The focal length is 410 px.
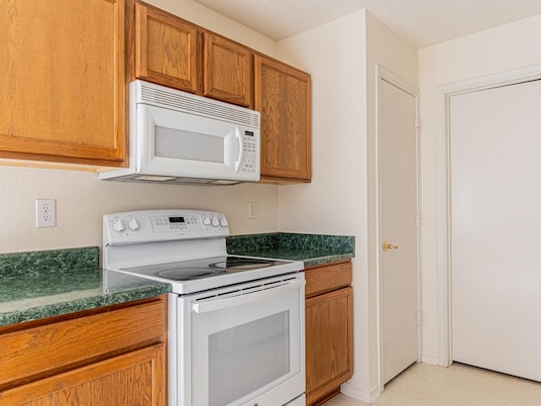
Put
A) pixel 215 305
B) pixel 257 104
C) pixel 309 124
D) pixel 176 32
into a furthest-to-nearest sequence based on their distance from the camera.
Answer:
pixel 309 124, pixel 257 104, pixel 176 32, pixel 215 305

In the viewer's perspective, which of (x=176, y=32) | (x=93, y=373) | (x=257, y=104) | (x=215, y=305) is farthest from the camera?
(x=257, y=104)

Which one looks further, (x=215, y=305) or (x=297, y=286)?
(x=297, y=286)

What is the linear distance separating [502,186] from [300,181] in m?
1.35

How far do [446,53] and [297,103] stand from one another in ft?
4.05

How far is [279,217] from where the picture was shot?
2889 millimetres

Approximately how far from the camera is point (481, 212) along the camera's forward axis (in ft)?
9.28

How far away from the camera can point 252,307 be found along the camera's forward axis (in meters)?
1.71

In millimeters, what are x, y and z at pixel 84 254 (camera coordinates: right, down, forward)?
(-833, 228, 1788)

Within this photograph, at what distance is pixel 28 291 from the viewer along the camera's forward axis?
51.7 inches

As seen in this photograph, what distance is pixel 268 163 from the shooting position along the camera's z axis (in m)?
2.31

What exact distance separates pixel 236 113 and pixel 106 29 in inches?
27.4

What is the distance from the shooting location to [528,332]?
267 centimetres

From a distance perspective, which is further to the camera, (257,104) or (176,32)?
(257,104)

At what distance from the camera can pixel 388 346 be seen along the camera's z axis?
103 inches

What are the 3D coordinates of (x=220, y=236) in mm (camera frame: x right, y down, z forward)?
(-284, 192, 2297)

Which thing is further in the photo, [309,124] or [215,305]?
[309,124]

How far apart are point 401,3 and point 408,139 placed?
90cm

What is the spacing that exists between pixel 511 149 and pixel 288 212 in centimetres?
151

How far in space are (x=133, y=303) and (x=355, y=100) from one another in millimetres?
1757

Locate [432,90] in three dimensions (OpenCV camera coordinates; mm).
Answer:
(1171, -815, 2999)

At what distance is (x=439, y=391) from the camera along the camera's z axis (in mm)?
2531

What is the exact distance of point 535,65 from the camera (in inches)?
102
